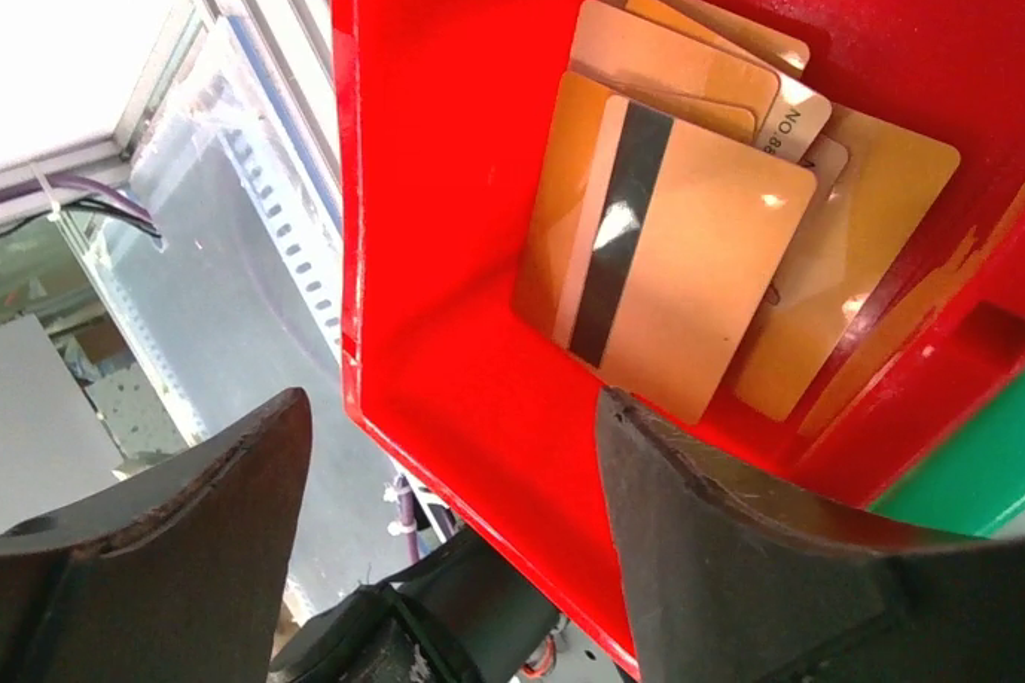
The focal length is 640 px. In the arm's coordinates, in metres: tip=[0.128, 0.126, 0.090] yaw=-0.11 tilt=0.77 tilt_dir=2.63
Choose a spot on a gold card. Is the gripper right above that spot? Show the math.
Gold card: at (865, 215)
Where the gripper would land: (606, 288)
Error right in the image ≈ 0.057 m
Error up in the image ≈ 0.040 m
Image right, in the arm's axes = (cos(yaw), sin(yaw)) = (cos(-0.11), sin(-0.11)) = (0.994, -0.110)
Image up, in the arm's axes = (-sin(yaw), cos(yaw)) = (0.110, 0.994)
Move = error right * image right + error up * image up = 0.057 * (0.994, -0.110) + 0.040 * (0.110, 0.994) = (0.061, 0.033) m
Target = tip + move = (0.128, 0.126) + (0.061, 0.033) = (0.189, 0.159) m
Length of the move = sqrt(0.061^2 + 0.033^2) = 0.069 m
Lined up (within 0.02 m)? 0.069 >= 0.02, so no
